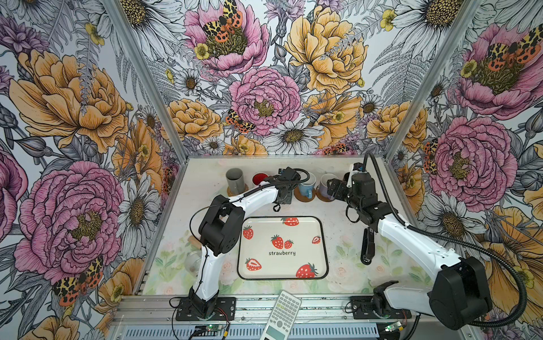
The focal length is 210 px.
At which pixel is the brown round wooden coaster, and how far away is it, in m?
(318, 195), 1.077 m
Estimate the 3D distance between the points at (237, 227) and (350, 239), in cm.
57.7
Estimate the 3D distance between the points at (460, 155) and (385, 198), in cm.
47.8
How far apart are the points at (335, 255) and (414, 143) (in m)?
0.681
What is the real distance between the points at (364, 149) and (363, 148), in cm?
0.4
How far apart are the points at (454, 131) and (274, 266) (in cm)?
86.7
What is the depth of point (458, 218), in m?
0.805
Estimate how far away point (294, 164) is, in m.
1.243
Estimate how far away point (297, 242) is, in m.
0.912
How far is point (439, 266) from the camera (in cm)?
43.6
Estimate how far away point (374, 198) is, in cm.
64.7
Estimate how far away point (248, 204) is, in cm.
59.0
